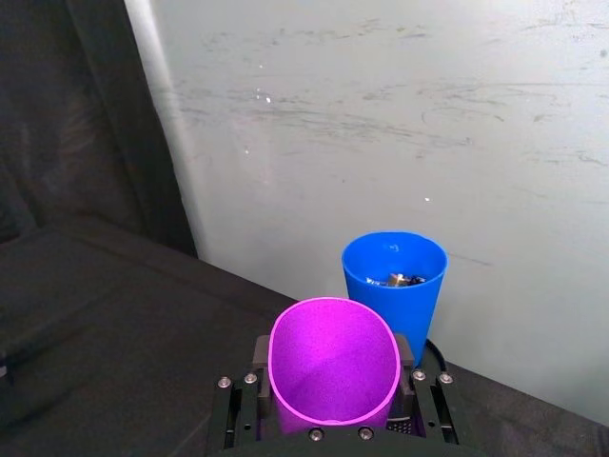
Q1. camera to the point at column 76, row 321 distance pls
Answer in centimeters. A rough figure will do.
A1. 47 cm

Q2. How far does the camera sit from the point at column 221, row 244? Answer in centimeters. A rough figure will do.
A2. 105 cm

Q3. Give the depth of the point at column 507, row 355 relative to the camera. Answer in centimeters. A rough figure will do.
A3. 63 cm

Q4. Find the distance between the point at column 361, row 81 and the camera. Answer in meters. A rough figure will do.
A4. 0.57 m

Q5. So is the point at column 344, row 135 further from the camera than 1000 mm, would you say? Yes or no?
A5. no

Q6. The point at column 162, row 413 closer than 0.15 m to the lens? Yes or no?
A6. no

